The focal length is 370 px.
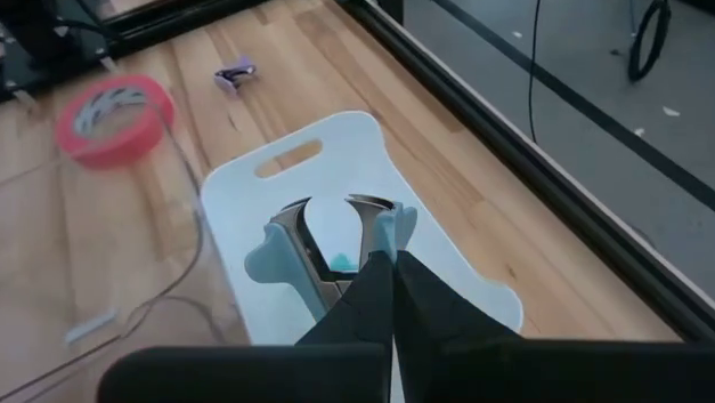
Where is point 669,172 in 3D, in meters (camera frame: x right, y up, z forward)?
(1.156, 0.105, 1.365)

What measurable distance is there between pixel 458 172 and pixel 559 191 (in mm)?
84

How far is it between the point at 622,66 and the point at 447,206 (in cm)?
187.3

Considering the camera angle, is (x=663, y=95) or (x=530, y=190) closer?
(x=530, y=190)

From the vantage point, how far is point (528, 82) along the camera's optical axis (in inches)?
66.68

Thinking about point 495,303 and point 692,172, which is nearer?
point 495,303

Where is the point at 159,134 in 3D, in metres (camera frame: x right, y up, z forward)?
(-0.217, 0.074, 0.400)

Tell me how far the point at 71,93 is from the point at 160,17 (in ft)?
0.526

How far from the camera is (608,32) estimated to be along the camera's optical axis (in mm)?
1827

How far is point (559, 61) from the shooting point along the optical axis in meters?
1.749

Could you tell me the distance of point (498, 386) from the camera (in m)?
0.041

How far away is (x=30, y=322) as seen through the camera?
0.980 ft

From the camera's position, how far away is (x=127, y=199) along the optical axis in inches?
14.31

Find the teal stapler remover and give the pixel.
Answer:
[281, 259]

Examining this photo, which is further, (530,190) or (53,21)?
(53,21)

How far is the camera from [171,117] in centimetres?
41.5

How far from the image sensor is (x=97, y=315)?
0.297m

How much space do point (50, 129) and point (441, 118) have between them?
0.457 m
